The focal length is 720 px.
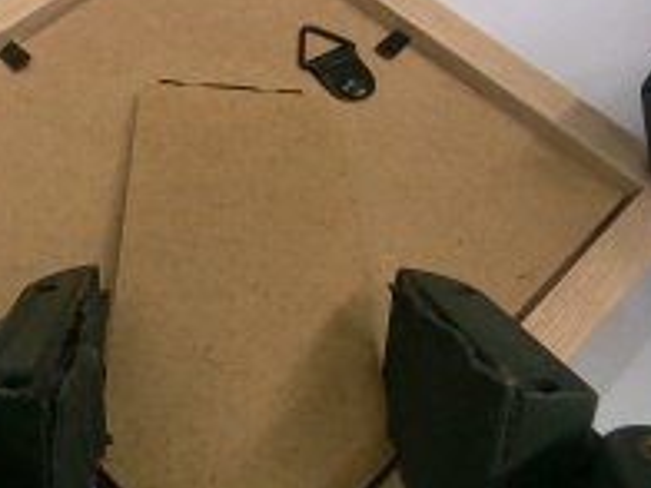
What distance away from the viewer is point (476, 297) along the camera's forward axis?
9.1cm

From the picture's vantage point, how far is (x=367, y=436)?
3.65 inches

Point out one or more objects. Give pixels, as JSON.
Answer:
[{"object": "small black hanger hook", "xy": [337, 64]}]

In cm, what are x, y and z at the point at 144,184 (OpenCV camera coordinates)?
(-2.9, -1.0, 11.2)

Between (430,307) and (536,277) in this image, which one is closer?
(430,307)

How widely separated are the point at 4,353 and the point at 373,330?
0.050 m

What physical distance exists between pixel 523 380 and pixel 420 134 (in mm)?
75

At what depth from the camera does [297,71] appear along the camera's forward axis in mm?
142

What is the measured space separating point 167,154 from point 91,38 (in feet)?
0.111

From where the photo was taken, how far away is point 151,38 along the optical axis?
0.140m

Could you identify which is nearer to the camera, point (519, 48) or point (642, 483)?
point (642, 483)

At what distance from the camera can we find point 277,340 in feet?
0.316

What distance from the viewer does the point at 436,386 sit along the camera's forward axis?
84 millimetres

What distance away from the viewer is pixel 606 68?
0.648ft

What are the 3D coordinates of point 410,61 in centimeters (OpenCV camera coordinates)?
(1.5, -3.5, 14.8)

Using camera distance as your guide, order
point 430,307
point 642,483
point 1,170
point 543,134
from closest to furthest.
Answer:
point 642,483 → point 430,307 → point 1,170 → point 543,134

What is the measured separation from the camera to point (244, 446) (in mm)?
88

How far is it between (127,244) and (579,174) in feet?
0.274
